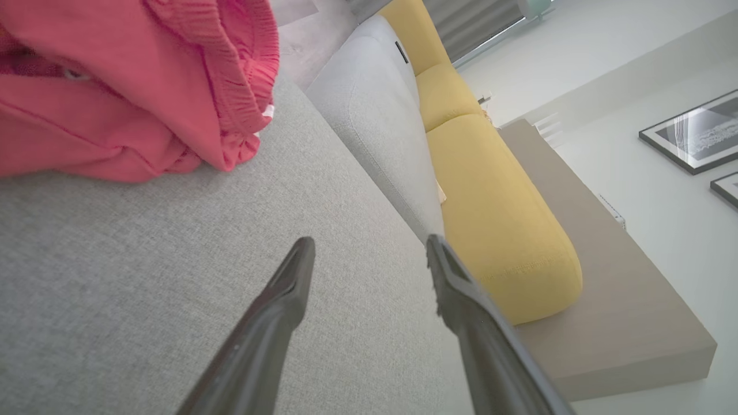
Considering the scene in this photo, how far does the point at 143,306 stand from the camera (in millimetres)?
131

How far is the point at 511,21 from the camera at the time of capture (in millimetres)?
3107

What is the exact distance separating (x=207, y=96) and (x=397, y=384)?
0.940ft

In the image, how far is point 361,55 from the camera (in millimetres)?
1043

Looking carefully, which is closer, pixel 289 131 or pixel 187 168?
pixel 187 168

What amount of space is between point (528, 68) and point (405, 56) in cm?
111.4

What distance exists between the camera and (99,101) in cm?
11.0

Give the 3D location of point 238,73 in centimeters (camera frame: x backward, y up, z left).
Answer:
(-14.0, 7.4, 6.6)

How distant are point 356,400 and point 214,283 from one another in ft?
0.484

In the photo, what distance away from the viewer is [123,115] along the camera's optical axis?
121 millimetres

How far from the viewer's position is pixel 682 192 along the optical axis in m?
1.188

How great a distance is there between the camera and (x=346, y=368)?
22.6 cm

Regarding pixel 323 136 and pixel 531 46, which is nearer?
pixel 323 136

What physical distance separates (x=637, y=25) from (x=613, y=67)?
54.2cm

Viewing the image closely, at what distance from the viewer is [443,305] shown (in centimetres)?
8.3

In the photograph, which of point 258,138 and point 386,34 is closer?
point 258,138

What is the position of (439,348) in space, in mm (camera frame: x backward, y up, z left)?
(-386, -178, -97)
